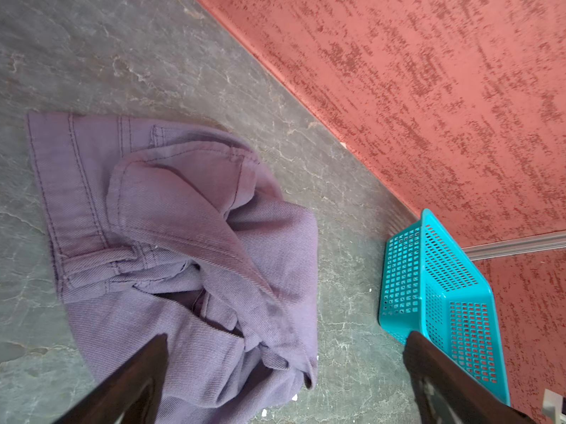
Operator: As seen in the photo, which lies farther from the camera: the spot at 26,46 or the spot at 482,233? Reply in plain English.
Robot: The spot at 482,233 is deeper.
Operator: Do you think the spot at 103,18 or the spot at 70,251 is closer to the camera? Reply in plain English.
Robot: It looks like the spot at 70,251 is nearer.
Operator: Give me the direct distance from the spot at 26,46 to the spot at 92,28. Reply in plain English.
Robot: approx 7.3 centimetres
